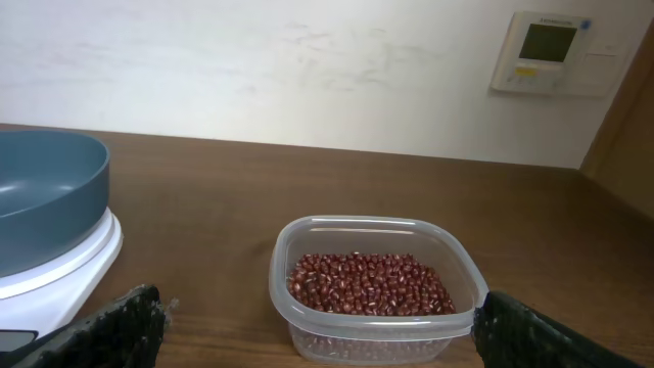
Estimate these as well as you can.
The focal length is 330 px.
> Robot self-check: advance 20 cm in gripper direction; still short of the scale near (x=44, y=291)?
no
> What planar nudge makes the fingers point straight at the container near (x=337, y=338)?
Jog 0.9 cm right and 12.4 cm down.
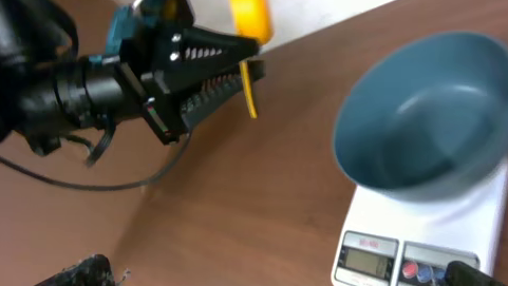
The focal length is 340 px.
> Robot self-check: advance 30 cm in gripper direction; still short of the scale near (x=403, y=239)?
no
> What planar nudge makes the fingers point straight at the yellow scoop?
Jog 2.5 cm left and 6.5 cm up.
